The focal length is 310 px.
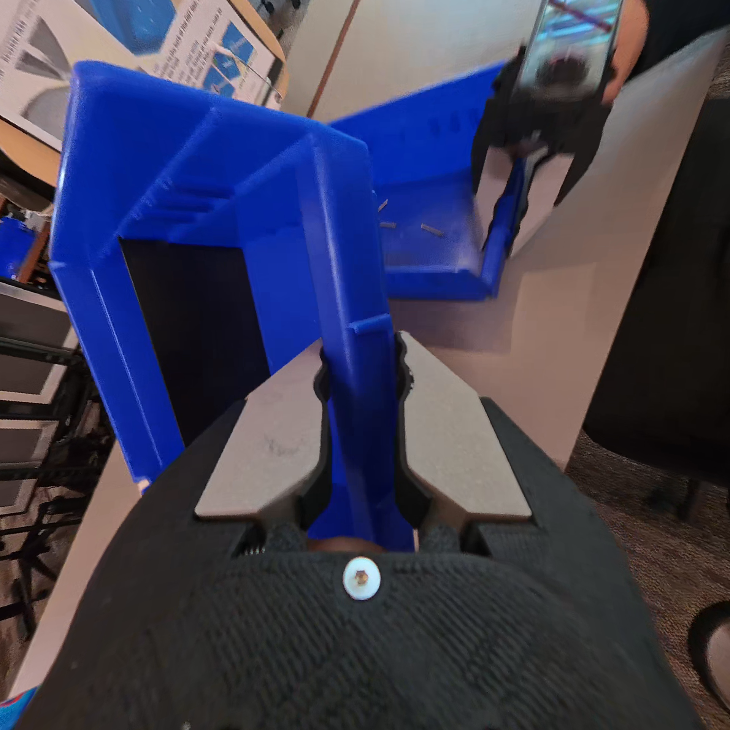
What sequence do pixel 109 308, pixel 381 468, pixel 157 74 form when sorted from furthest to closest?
pixel 157 74 → pixel 109 308 → pixel 381 468

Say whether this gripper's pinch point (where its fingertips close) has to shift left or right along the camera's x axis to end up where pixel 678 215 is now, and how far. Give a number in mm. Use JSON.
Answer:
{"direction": "right", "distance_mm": 392}

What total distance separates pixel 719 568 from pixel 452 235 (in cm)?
98.1

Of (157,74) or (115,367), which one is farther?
(157,74)

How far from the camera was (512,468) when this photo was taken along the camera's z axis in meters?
0.072

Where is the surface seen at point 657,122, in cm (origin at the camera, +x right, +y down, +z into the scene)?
(29.3, -24.3, 30.7)

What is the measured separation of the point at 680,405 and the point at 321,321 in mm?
476

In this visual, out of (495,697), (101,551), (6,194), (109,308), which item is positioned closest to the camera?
(495,697)

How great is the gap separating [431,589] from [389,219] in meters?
0.466

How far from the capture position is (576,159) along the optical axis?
0.248 m

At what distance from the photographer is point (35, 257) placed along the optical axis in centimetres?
160.3

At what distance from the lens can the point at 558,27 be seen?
16.6cm

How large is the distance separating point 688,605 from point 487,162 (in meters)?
1.060

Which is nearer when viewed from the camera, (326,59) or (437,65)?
(437,65)

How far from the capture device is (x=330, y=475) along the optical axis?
80mm

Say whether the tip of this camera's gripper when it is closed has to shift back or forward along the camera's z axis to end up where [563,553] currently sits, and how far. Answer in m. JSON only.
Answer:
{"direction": "back", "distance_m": 0.096}

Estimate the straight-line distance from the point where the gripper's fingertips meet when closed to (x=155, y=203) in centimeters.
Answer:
12.5

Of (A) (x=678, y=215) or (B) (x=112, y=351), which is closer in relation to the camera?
(B) (x=112, y=351)

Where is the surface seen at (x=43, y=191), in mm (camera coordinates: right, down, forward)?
(-1444, -783, 1378)

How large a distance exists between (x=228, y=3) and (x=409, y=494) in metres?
0.624

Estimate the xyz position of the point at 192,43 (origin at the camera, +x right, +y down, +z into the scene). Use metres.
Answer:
(-0.216, -0.402, 0.383)

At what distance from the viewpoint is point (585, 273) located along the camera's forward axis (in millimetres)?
309

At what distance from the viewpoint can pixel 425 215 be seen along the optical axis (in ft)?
1.367

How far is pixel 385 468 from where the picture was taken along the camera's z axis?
0.435ft

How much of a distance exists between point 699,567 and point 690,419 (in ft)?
2.133

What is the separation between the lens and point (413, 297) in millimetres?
378

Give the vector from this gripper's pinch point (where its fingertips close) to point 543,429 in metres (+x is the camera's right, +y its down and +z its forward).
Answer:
(0.174, 0.077, 0.145)
